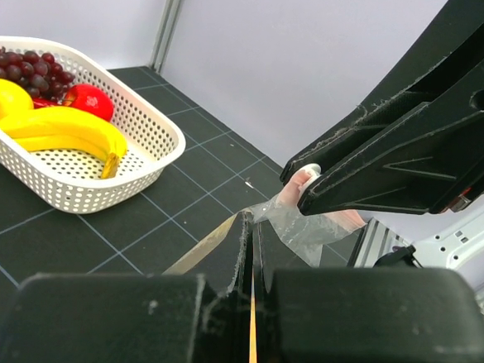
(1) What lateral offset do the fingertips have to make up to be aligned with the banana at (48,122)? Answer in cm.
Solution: left: 29.9
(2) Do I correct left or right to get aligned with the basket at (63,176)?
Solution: left
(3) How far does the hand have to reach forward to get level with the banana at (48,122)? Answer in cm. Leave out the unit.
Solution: 28.4
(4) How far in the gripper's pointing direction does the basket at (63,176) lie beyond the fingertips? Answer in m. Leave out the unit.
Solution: 0.168
